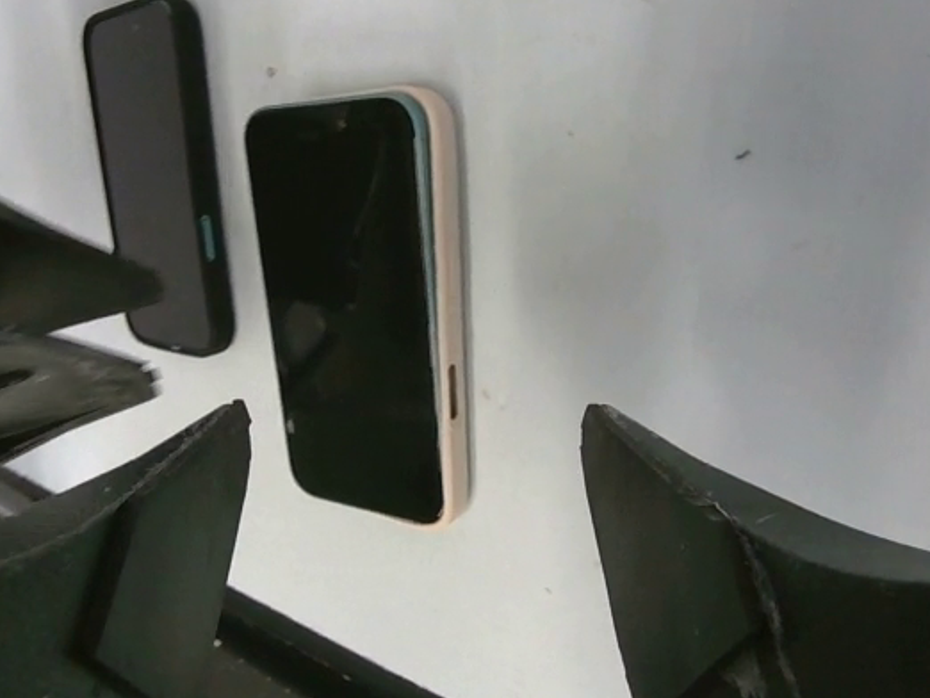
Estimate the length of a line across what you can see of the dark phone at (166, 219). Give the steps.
Real span ≈ 14.9 cm
Edge pixels: (137, 0), (185, 352)
Apparent span = √((185 - 137)² + (352 - 0)²) = 355 px
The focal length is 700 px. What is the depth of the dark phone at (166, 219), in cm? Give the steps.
Depth = focal length × real span / apparent span = 700 × 14.9 / 355 = 29.4 cm
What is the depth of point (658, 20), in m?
0.174
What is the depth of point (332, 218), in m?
0.235
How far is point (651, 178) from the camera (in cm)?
18.4
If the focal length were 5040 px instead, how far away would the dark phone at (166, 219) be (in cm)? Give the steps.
Depth = focal length × real span / apparent span = 5040 × 14.9 / 355 = 211.5 cm
